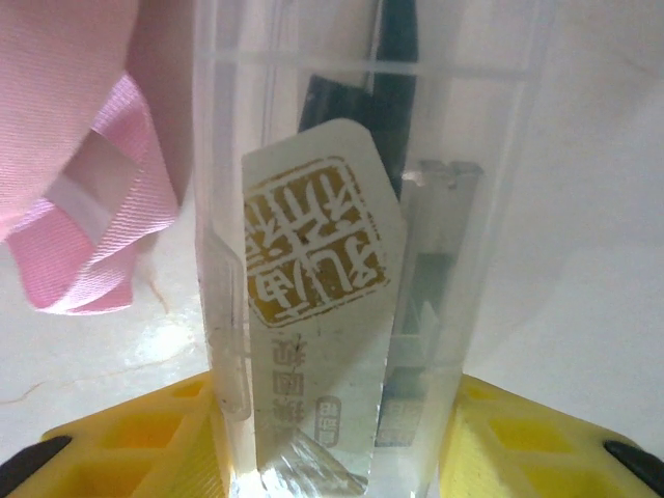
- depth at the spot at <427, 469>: 0.08 metres
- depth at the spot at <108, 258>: 0.12 metres
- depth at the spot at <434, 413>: 0.08 metres
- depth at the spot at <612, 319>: 0.12 metres
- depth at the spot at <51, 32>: 0.07 metres
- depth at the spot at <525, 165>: 0.11 metres
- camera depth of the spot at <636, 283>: 0.11 metres
